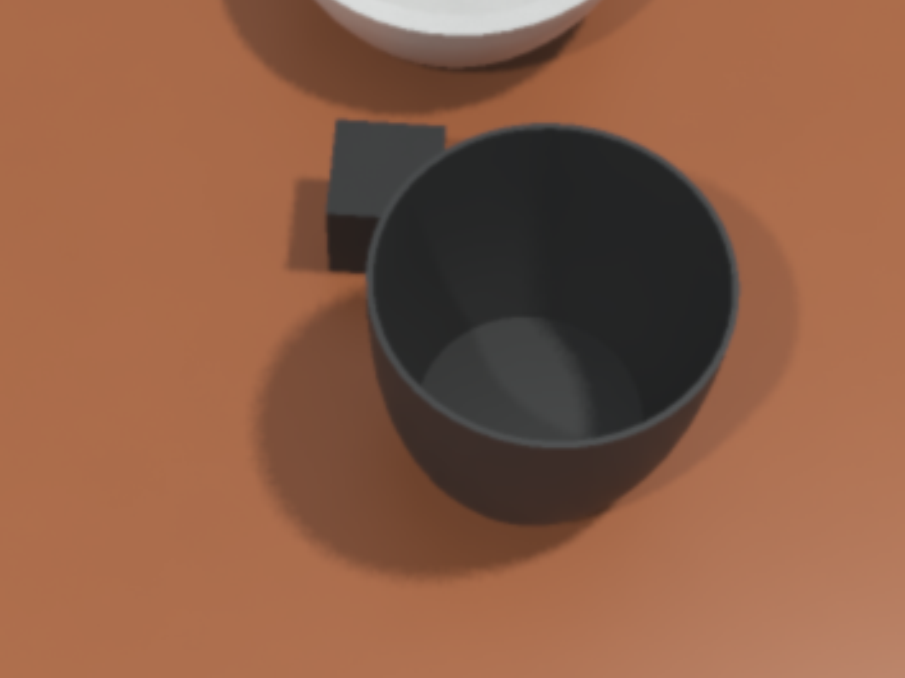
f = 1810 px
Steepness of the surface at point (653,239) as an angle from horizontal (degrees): 85
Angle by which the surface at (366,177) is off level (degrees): 0
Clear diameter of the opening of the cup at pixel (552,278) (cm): 6.2
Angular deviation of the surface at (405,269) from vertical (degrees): 6
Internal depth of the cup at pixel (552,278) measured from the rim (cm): 5.4
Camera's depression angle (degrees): 62
